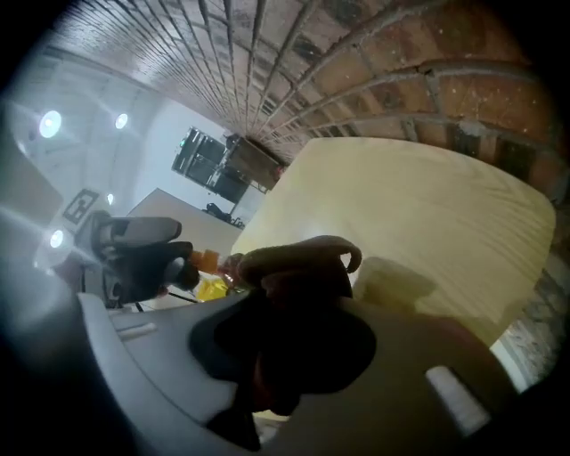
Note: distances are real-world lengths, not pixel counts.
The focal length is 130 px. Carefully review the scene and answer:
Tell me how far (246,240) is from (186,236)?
1.47 meters

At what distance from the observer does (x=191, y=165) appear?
4.17 metres

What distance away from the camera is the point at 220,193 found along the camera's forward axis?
4.86 m

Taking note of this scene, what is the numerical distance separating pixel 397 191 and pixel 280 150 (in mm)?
1279

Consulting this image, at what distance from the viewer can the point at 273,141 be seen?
99.6 cm

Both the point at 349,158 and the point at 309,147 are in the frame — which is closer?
the point at 349,158

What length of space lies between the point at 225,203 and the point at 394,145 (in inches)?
216.48

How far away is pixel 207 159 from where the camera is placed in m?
4.30

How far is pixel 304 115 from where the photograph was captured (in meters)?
0.33

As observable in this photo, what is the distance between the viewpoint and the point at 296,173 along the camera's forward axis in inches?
16.93

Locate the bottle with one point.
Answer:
[210,262]

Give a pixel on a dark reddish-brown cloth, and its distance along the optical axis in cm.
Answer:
[299,267], 9.9 cm

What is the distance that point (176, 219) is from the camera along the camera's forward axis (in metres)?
1.52

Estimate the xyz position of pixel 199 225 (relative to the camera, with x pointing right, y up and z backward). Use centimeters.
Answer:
(-123.8, -4.7, -174.3)

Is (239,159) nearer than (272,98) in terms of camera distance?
No

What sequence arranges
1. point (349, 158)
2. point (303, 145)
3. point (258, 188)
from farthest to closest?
point (258, 188) > point (303, 145) > point (349, 158)

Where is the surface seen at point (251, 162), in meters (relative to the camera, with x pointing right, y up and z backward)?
(-0.468, 0.810, -1.704)

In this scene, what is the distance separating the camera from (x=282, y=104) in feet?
1.12

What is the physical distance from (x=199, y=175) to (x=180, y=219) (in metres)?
3.80
